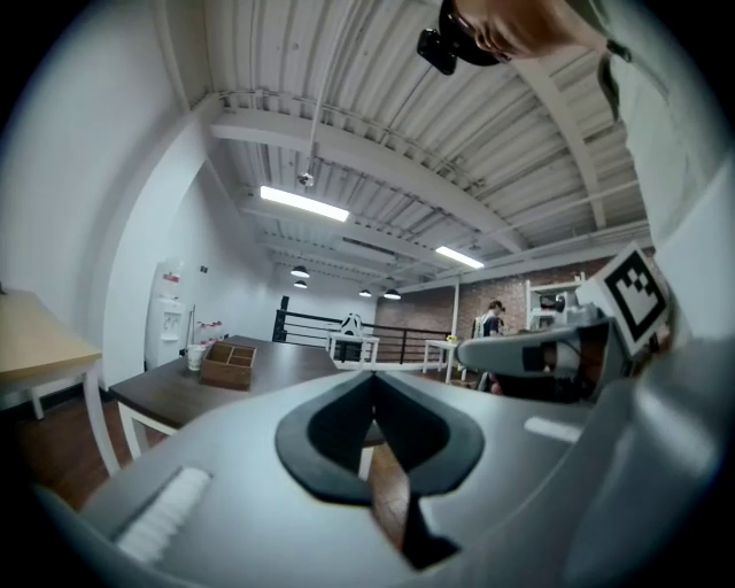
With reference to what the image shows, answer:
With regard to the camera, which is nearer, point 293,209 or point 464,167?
point 464,167

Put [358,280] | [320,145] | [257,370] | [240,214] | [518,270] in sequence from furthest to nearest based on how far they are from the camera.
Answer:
1. [358,280]
2. [518,270]
3. [240,214]
4. [320,145]
5. [257,370]

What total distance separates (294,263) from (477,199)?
4.964 metres

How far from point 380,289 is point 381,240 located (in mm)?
2353

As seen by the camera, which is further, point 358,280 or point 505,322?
point 358,280

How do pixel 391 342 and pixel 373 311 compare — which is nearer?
pixel 391 342

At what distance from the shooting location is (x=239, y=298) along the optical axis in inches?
141.53

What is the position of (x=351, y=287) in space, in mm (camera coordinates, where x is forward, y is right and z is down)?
(5350, -507, -78)

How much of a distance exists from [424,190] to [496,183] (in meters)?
1.029

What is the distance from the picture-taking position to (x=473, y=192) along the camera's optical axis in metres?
1.972

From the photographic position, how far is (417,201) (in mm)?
2446

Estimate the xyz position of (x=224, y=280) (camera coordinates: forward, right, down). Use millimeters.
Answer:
(2766, -2755, -180)

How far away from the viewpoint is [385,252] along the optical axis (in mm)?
4011

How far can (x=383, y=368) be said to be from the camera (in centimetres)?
353.8

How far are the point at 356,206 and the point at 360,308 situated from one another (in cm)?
324.7

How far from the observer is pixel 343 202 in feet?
8.936

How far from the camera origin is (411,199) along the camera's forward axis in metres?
2.422

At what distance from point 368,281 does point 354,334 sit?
277.5cm

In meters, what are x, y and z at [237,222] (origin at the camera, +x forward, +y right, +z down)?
(2.701, -2.482, -1.289)

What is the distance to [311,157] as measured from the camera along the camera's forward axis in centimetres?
144.8

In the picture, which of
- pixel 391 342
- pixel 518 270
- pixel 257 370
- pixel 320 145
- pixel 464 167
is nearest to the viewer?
pixel 257 370

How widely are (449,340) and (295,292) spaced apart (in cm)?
437.2

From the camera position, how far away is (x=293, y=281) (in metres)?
5.076
